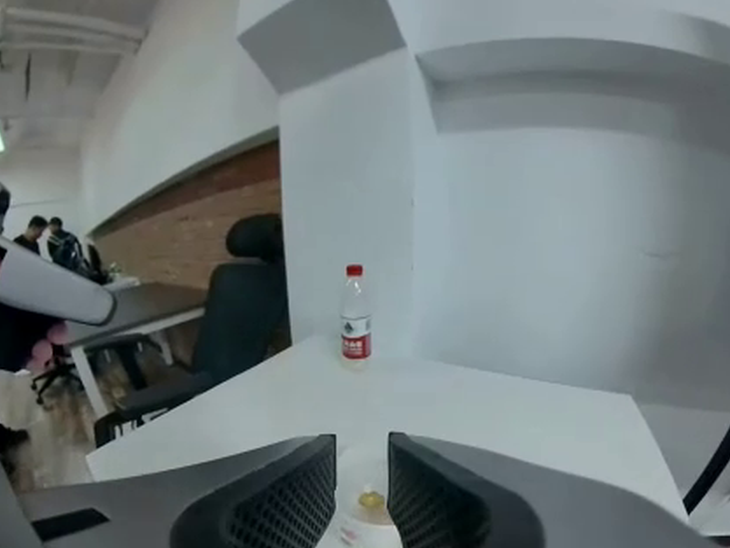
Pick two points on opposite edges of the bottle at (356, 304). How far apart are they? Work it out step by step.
Actual size ≈ 20.9 cm
Edge pixels: (356, 265), (356, 368)
Size in pixels = 368 - 265 = 103 px
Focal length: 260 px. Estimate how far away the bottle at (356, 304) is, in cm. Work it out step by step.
Depth = focal length × actual size / size in pixels = 260 × 20.9 / 103 = 52.8 cm
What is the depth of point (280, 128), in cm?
65.1
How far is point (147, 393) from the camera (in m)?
0.475
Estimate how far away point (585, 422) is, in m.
0.336
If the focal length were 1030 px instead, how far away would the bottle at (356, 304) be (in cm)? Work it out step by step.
Depth = focal length × actual size / size in pixels = 1030 × 20.9 / 103 = 209.0 cm
